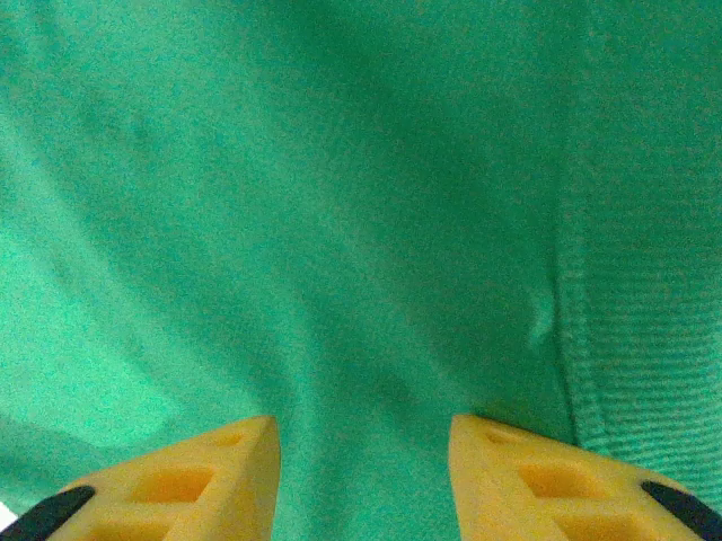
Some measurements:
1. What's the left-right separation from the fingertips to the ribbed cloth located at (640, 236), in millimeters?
48 mm right, more or less.
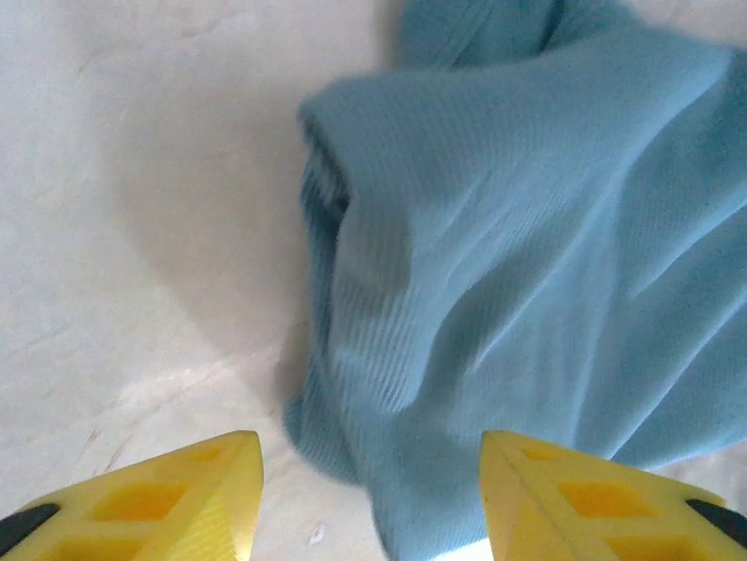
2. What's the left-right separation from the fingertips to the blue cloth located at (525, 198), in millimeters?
39 mm right, more or less.
